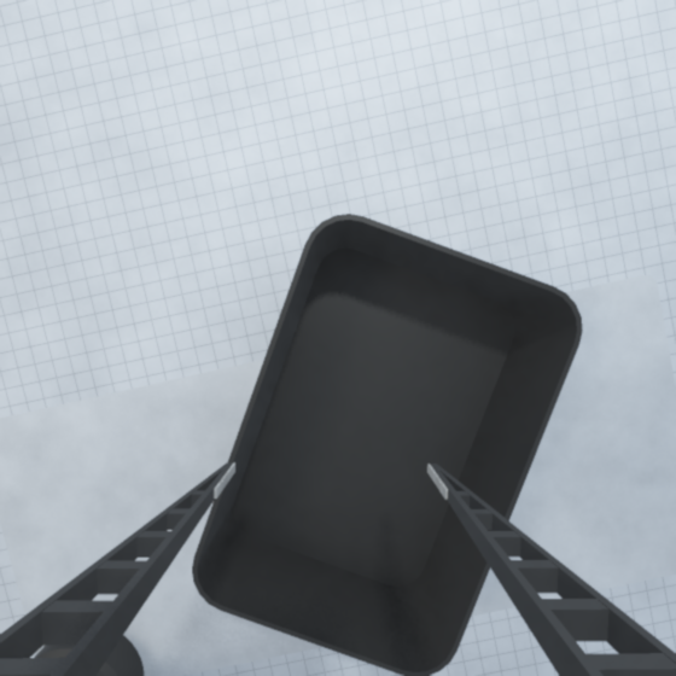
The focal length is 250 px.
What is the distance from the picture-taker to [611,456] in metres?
0.205

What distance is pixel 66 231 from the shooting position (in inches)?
7.94

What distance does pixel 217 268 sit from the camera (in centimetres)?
20.2

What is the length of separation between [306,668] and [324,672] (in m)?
0.016

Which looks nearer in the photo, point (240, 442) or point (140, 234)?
point (240, 442)

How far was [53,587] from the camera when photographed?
8.32 inches

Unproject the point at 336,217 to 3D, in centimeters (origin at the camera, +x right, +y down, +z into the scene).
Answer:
(-0.1, -6.9, 14.5)

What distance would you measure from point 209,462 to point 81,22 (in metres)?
0.357

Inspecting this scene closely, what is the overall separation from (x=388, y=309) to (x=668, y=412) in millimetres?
239

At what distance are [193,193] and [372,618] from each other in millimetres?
339

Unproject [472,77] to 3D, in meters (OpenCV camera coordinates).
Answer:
(0.104, -0.200, 0.196)

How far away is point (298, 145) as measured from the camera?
0.650 feet

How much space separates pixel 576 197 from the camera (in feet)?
0.650

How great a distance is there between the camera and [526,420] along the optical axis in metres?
0.160

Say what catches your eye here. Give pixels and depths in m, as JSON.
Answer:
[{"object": "bin", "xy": [366, 437], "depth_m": 0.202}]

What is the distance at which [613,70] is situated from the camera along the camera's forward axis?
0.195 metres

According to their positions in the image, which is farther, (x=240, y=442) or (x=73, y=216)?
(x=73, y=216)

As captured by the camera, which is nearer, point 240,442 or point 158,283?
point 240,442
